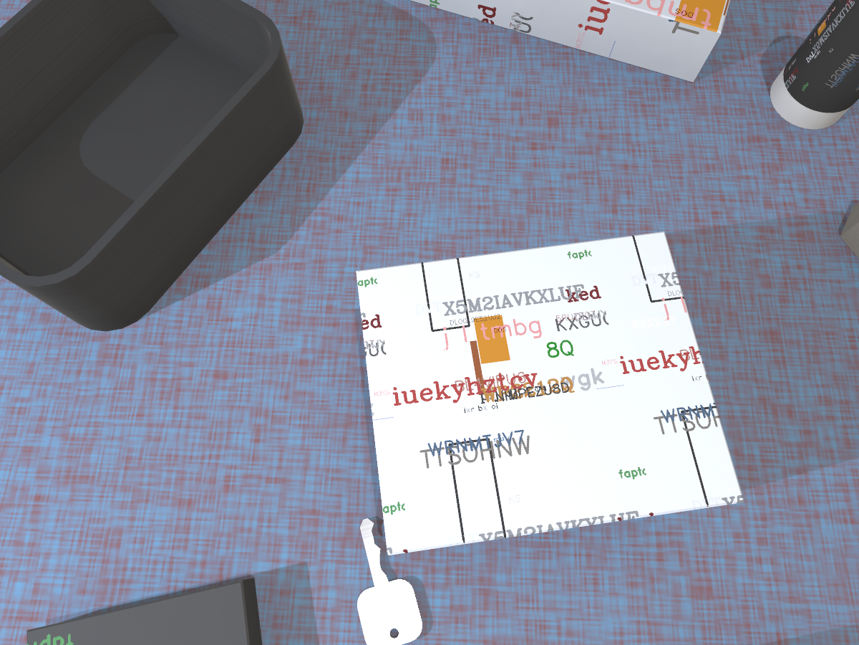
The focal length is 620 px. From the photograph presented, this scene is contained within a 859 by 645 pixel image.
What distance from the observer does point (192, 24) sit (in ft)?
1.196

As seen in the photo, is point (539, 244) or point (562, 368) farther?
point (539, 244)

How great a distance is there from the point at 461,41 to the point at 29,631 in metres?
0.379

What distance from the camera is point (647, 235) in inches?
10.12

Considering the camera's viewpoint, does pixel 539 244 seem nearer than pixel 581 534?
No

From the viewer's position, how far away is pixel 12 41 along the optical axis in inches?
12.59

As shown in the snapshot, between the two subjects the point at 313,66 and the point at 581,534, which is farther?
the point at 313,66

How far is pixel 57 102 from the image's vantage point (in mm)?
361

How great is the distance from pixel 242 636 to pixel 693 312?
10.44 inches

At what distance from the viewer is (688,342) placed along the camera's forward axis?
242 mm

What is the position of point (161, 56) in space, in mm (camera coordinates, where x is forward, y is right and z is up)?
(382, -164, 162)

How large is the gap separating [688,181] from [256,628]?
0.320 m

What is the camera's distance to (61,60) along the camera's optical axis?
1.144 ft

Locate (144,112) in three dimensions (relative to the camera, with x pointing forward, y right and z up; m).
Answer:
(0.368, -0.168, 0.123)

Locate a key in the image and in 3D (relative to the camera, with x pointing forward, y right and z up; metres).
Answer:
(386,601), at (0.280, -0.019, -0.125)

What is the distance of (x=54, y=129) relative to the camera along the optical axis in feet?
1.194

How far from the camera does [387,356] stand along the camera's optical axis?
240 millimetres

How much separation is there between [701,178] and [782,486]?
0.171m
